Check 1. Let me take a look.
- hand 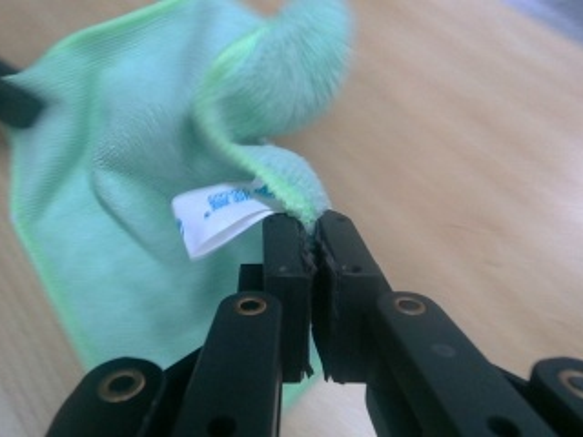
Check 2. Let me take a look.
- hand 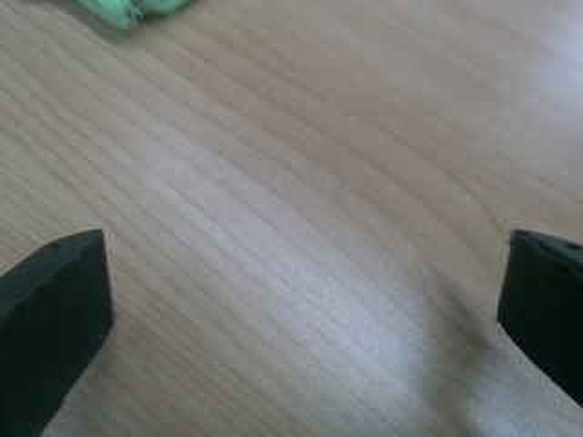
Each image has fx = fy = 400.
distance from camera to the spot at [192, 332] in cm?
10.2 centimetres.
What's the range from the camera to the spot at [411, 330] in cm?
10.6 centimetres.
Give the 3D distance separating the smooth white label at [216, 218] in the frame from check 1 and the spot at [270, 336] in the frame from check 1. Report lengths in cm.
9.9 centimetres.
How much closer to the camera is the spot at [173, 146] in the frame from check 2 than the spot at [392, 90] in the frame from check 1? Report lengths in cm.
16.9 centimetres.
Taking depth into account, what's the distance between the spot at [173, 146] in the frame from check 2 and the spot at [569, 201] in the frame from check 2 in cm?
12.5 centimetres.
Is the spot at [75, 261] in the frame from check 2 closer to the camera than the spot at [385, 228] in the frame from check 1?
Yep.
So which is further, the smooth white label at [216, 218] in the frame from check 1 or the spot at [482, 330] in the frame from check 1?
The spot at [482, 330] in the frame from check 1.
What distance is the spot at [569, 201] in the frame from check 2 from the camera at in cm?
12.7 centimetres.
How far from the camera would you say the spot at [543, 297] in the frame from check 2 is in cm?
7.8 centimetres.
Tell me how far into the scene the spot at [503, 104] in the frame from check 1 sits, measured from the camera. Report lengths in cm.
29.7 centimetres.
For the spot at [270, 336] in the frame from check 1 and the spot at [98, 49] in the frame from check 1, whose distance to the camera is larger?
The spot at [98, 49] in the frame from check 1.
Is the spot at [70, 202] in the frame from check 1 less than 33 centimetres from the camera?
Yep.
